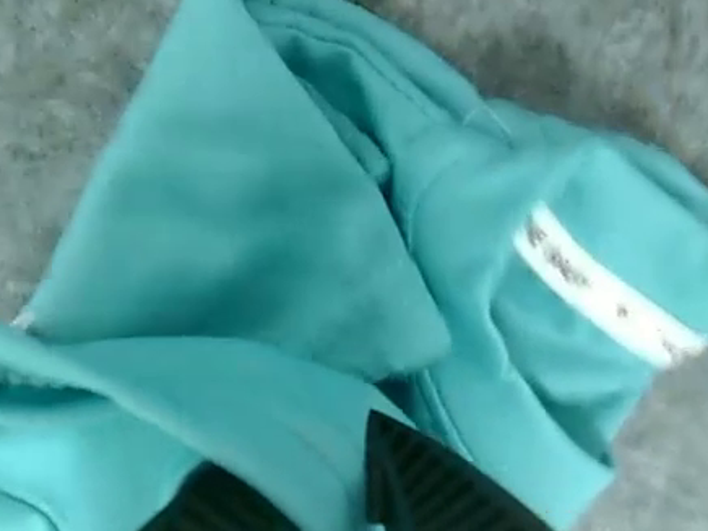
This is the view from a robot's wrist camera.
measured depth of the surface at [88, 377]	12 centimetres
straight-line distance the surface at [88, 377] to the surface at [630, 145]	11 centimetres
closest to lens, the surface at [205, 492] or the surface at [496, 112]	the surface at [205, 492]
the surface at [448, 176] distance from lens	14 centimetres
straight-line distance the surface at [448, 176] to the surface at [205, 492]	7 centimetres
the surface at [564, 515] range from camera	15 centimetres
